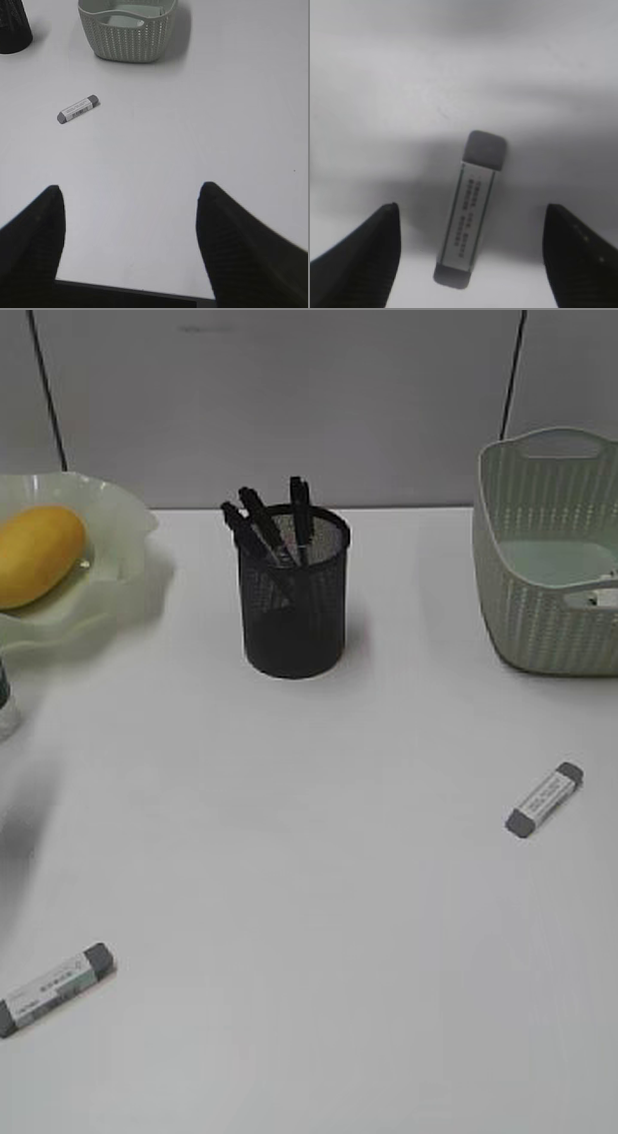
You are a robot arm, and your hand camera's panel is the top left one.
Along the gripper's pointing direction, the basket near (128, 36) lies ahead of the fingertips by 15.5 inches.
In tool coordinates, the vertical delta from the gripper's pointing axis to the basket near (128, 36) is 0.9 inches up.
